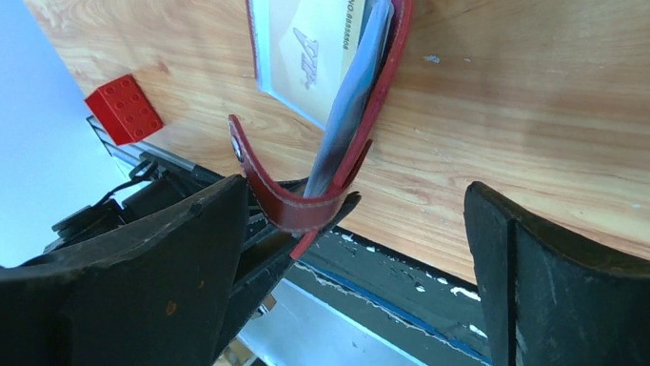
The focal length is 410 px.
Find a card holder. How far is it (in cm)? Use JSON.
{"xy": [299, 213], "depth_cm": 14.5}
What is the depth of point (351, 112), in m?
0.167
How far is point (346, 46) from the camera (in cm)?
17.9
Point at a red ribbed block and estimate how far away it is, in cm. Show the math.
Position in the image: (119, 104)
Edges: (105, 84), (142, 138)
Apparent size = √((142 - 105)² + (138 - 84)²) = 65 px
Real size ≈ 6.2 cm
Distance from the camera = focal length × real size / apparent size = 410 × 6.2 / 65 = 39.1 cm
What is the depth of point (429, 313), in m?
0.285
